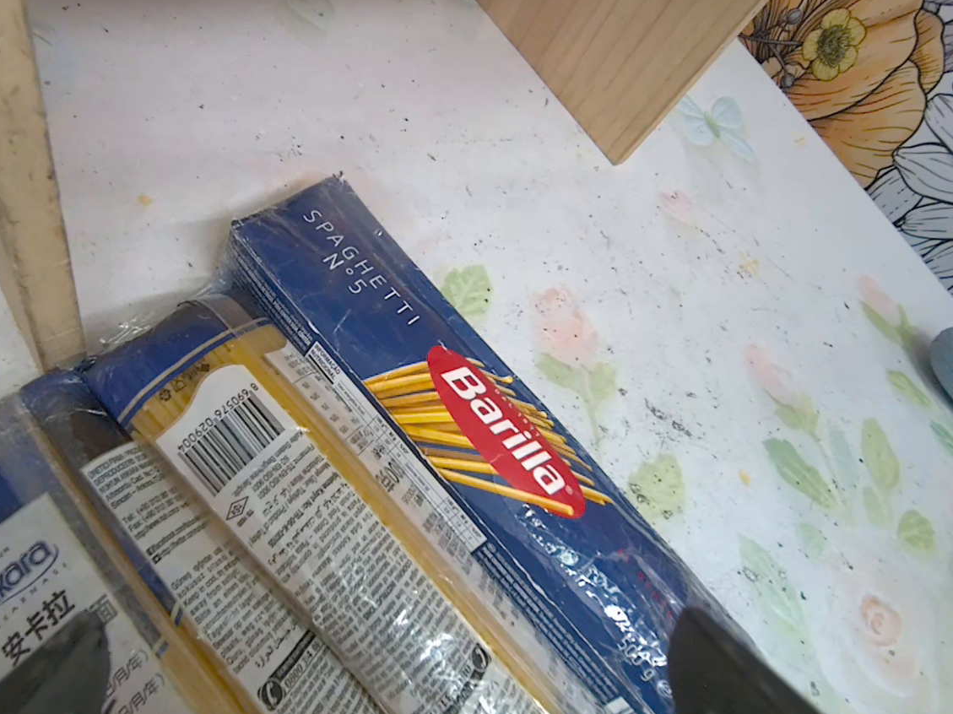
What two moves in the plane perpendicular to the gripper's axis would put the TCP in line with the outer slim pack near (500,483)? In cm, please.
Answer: 4.3 cm right, 6.1 cm down.
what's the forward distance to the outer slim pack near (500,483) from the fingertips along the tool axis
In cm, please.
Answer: About 10.7 cm.
